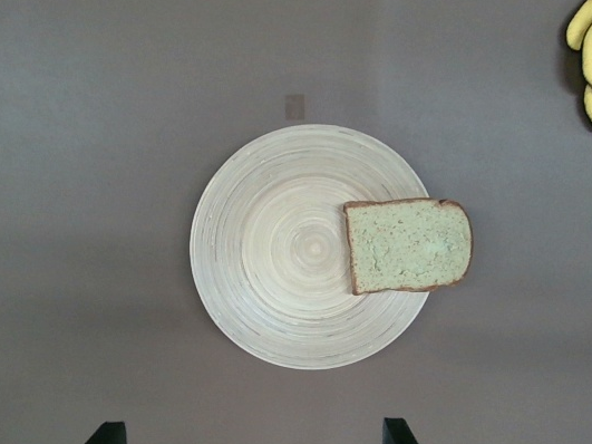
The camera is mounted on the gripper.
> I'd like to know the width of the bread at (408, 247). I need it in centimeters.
Approx. 14 centimeters
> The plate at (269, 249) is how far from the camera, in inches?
Approx. 22 inches
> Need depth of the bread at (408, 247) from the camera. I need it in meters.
Approx. 0.51 meters
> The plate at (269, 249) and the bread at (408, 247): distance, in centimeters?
Approx. 17 centimeters
